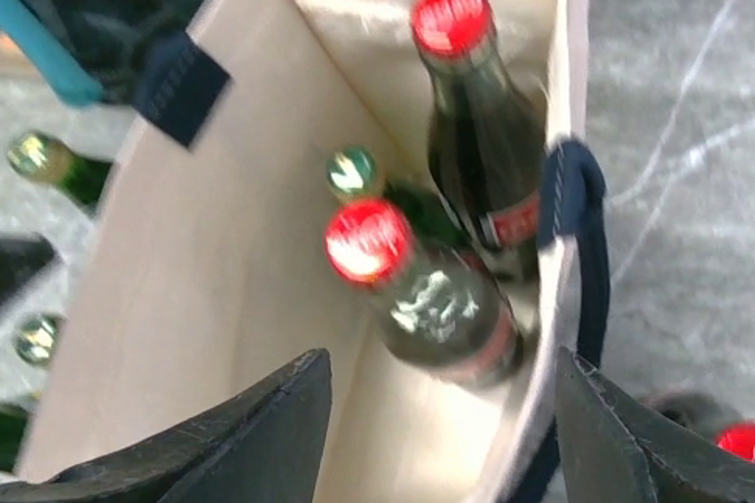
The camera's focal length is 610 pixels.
### Check the distance from my fingertips to the cola bottles at pixel column 441, row 311. Give it in millimeters. Digits only.
103

